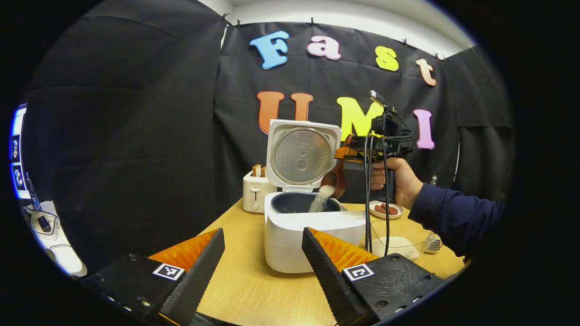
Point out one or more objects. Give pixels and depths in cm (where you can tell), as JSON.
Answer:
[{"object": "white toaster", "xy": [254, 197], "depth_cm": 60.9}, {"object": "wooden spoon", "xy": [337, 178]}, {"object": "white rice cooker", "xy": [285, 240], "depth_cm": 27.4}]

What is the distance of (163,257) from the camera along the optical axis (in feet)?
0.23

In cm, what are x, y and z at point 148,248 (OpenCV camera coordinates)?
(-64.9, 48.6, 48.8)

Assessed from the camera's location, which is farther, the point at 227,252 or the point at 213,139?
the point at 213,139

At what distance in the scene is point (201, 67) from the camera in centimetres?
65.6

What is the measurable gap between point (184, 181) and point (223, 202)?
0.997 ft

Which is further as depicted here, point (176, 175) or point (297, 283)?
point (176, 175)

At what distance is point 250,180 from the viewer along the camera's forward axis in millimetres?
602

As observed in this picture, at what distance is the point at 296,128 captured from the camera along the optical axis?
46.6 centimetres

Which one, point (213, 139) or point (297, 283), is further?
point (213, 139)

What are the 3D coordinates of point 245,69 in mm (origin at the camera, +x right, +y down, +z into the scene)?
(-249, -634, 833)

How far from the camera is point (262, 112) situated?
0.87 m

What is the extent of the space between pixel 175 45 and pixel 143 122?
0.46 m

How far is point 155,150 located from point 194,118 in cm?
26.8

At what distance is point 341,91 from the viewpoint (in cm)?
84.6

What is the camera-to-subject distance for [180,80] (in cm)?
57.3

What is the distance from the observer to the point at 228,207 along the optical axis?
937 millimetres

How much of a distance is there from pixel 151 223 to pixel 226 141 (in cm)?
63.5
